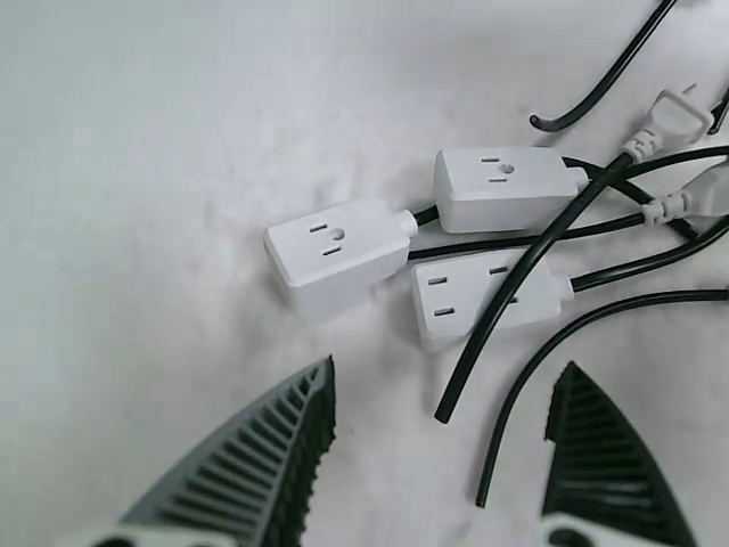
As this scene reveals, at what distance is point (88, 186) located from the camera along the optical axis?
21.0 cm

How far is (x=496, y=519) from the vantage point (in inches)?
6.29

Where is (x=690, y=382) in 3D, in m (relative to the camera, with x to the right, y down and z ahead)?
(0.107, 0.037, 0.165)

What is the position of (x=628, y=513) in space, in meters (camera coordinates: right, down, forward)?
(0.042, 0.037, 0.079)

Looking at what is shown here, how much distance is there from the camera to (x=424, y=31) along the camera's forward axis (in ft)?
0.698

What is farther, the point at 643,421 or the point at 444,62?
the point at 444,62

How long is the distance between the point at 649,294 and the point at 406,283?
8.0 centimetres

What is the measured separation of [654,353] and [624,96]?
9.6 centimetres

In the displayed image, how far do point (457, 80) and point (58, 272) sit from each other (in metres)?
0.172

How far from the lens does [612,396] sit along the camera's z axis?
0.167m

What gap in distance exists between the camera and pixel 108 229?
7.99 inches

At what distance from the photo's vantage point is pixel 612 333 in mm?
172

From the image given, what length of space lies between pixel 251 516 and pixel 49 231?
170 millimetres

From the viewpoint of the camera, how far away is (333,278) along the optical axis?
16.0 centimetres

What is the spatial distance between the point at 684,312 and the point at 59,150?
0.244m

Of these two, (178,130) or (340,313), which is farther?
(178,130)

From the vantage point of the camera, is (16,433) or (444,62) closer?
(16,433)

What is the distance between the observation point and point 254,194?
0.657ft

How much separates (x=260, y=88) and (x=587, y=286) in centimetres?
14.7

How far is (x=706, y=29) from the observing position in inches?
7.83

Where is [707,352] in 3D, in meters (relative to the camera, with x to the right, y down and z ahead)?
(0.114, 0.027, 0.167)
